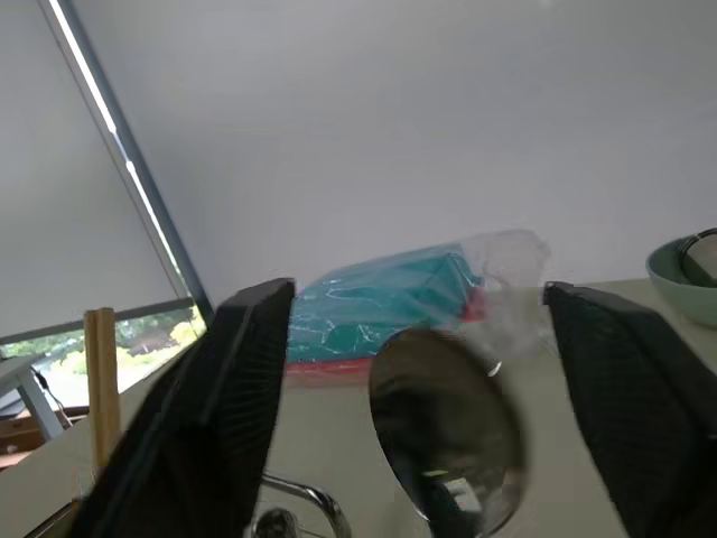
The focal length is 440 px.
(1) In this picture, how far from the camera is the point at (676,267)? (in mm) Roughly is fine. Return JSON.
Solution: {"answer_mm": 407}
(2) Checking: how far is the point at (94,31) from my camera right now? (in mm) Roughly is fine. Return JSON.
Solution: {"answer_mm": 893}
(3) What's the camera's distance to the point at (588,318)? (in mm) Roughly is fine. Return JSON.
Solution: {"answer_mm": 82}
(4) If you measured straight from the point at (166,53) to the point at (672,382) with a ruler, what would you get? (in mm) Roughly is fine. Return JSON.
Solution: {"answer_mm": 990}
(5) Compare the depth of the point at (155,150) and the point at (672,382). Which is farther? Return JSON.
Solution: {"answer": "point at (155,150)"}
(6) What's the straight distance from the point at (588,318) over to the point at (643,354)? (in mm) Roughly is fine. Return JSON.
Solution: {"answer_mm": 16}
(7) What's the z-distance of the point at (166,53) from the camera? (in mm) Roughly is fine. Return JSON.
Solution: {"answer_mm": 852}
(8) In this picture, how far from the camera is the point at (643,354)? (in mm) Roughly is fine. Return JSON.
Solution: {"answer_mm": 66}
